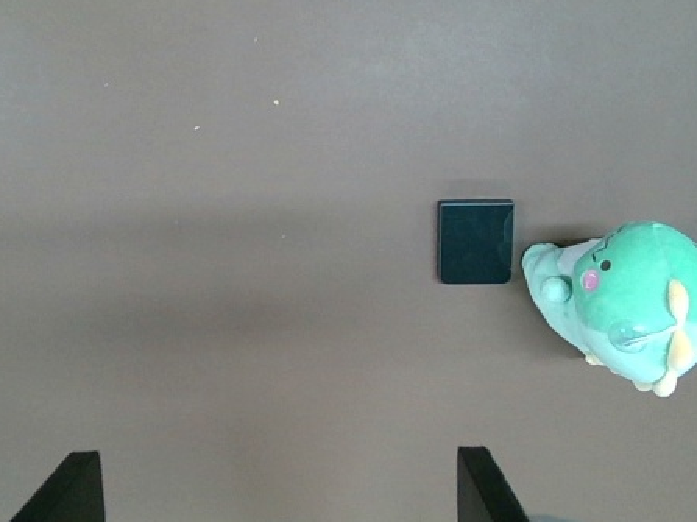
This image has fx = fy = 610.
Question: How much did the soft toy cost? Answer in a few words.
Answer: The photo can't tell.

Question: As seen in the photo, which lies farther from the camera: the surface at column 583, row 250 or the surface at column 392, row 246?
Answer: The surface at column 392, row 246

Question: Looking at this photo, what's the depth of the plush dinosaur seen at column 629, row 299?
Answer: 0.446 m

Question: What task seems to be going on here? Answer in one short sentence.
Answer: A gripper seems to be getting ready to pick up or move something on a flat surface.

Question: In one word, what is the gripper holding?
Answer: Nothing

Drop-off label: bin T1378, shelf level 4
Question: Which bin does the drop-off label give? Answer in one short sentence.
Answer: The label gives bin T1378.

